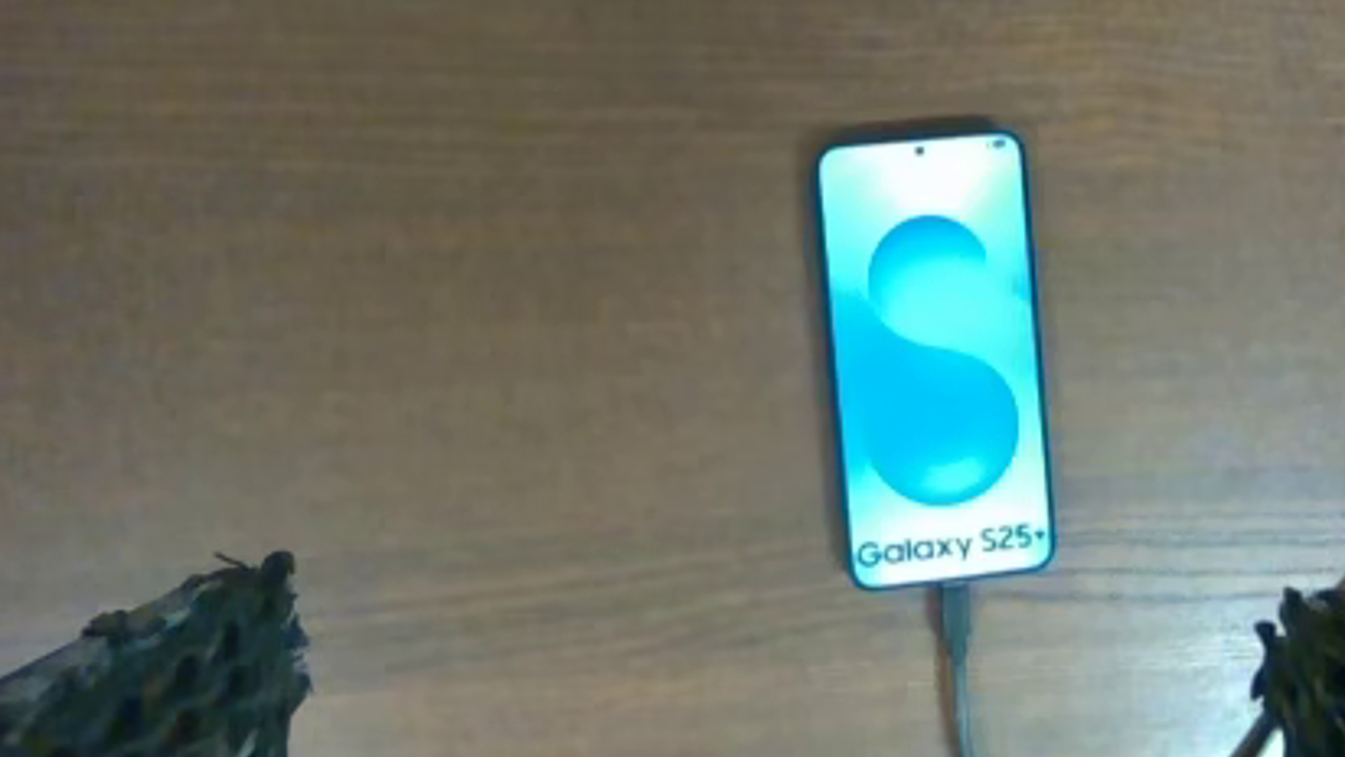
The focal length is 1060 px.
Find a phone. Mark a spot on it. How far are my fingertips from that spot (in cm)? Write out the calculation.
Where the fingertips would meet: pixel (794, 638), depth ≈ 9.5 cm
Phone: pixel (922, 194), depth ≈ 37.3 cm
Forward = object depth − fingertip depth = 37.3 − 9.5 = 27.8 cm
Right of the fingertips ≈ 4.2 cm
Down from the fingertips ≈ -5.8 cm
Distance = √(forward² + right² + down²) = √(27.8² + 4.2² + (-5.8)²) = 28.7 cm
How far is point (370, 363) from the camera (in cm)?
36.2
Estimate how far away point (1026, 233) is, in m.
0.378
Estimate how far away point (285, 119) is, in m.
0.357
